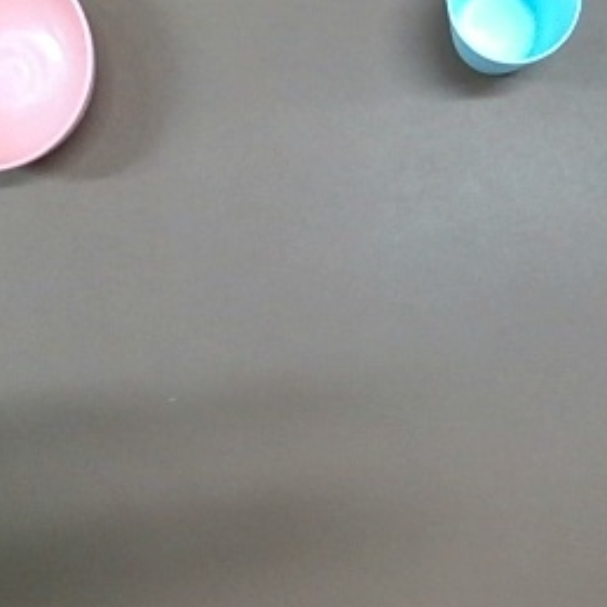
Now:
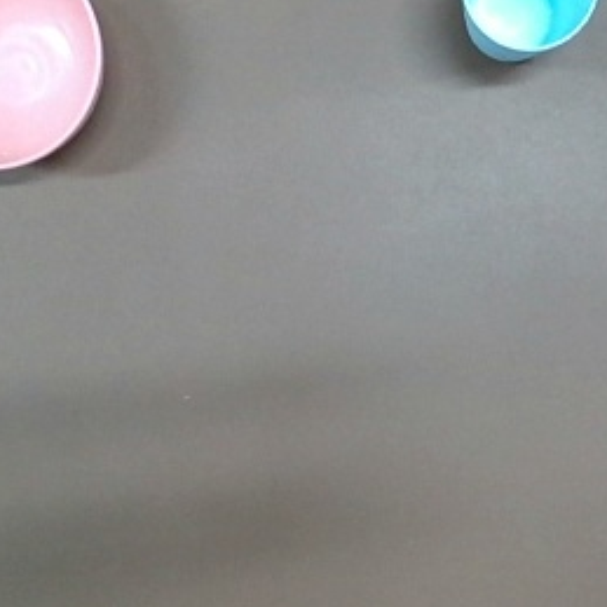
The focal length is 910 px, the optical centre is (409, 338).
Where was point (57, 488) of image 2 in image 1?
[42, 488]
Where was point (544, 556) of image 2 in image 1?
[523, 561]
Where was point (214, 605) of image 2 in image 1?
[196, 606]
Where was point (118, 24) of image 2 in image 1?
[110, 31]
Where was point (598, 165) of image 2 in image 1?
[580, 176]
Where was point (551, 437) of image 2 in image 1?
[531, 443]
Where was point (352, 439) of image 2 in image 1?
[335, 443]
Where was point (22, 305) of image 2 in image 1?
[10, 307]
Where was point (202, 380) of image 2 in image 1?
[188, 383]
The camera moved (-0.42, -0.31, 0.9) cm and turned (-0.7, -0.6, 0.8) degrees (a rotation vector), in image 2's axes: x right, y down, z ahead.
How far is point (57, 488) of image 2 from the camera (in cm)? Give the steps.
Match in image 1: (42, 488)
Lens distortion: small
Without the rotation = (42, 488) rotated by (0.7, 0.6, -0.8) degrees = (56, 481)
Shift in y = 481 - 488 = -7 px, too small to triangulate
Estimated depth ≈ 59.6 cm
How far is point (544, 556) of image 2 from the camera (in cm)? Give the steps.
Match in image 1: (523, 561)
Lens distortion: small
Without the rotation = (523, 561) rotated by (0.7, 0.6, -0.8) degrees = (535, 548)
Shift in x = 535 - 544 = -9 px, too small to triangulate
Estimated depth ≈ 60.8 cm
